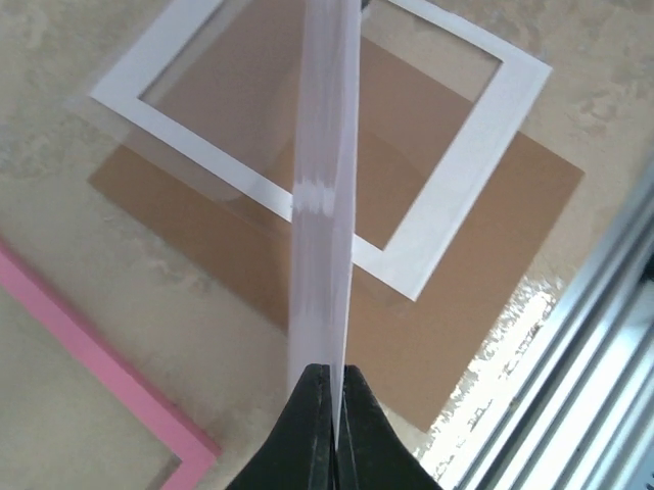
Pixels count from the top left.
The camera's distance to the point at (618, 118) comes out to 42 cm.
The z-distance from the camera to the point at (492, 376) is 36 cm.
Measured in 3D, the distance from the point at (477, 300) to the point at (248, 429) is 24 cm.
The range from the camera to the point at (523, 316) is 37 cm.
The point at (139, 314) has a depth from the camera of 37 cm.
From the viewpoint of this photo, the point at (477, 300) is 37 cm away.
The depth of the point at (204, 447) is 33 cm.
